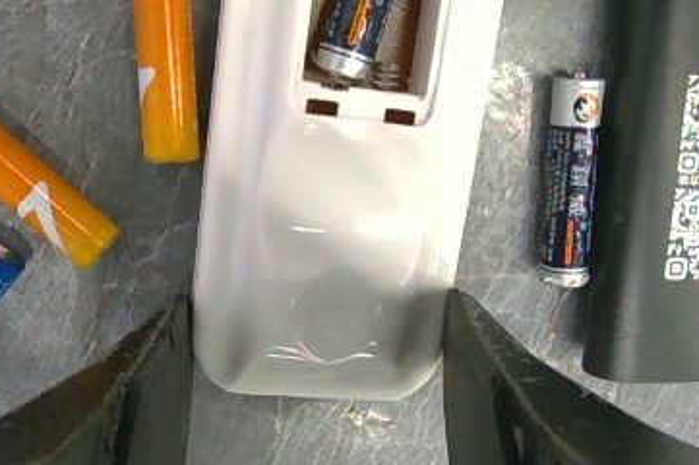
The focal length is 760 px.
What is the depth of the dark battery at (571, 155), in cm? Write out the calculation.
Real size: about 4.2 cm
Edges: (560, 285), (578, 74)
Apparent size = sqrt((578 - 560)^2 + (285 - 74)^2) = 212 px
Distance = focal length * real size / apparent size = 760 * 4.2 / 212 = 15.1 cm
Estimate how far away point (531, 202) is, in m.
0.159
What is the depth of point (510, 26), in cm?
15.0
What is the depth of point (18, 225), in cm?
14.4
